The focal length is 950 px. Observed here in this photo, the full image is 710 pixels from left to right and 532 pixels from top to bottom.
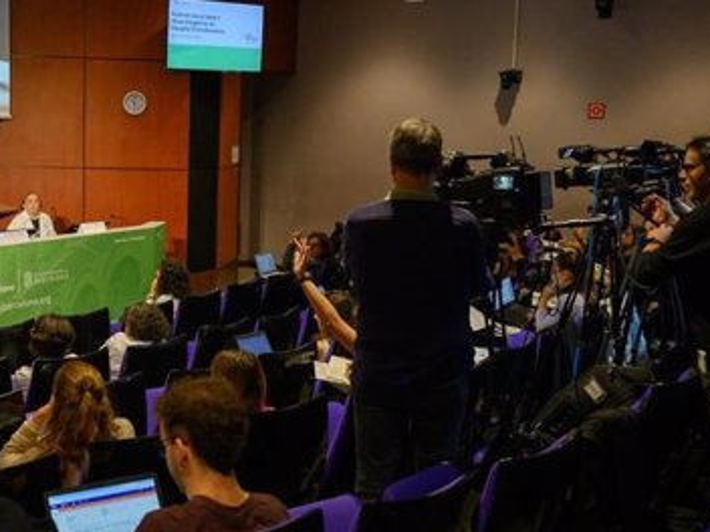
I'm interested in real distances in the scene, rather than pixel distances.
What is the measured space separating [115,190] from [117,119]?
789 millimetres

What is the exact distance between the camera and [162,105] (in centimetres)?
1047

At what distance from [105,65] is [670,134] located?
6.22m

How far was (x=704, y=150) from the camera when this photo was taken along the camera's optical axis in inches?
155

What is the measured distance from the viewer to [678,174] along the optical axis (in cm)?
596

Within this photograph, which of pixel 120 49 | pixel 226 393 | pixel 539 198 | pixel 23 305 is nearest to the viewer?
pixel 226 393

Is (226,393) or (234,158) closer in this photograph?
(226,393)

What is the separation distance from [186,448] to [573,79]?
383 inches

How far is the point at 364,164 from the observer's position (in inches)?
492

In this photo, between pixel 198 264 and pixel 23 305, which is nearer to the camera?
pixel 23 305

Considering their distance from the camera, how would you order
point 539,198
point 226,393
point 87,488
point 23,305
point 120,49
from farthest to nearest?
point 120,49, point 23,305, point 539,198, point 87,488, point 226,393

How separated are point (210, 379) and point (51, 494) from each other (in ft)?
2.33

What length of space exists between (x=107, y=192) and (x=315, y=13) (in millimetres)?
3992

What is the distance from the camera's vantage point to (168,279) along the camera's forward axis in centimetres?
634

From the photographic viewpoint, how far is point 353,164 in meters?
12.6

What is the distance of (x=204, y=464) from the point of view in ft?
7.71

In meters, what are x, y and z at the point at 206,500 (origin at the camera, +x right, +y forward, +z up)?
(-0.36, 2.29, -0.57)

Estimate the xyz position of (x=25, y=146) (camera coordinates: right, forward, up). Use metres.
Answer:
(-3.58, 9.97, 1.30)

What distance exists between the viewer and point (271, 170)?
13057 mm

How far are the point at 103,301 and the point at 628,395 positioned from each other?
18.7ft

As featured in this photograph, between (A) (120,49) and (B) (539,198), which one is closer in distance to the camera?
(B) (539,198)

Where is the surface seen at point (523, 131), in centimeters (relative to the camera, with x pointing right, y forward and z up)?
(196, 1160, 159)

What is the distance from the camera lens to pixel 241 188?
13.0 m
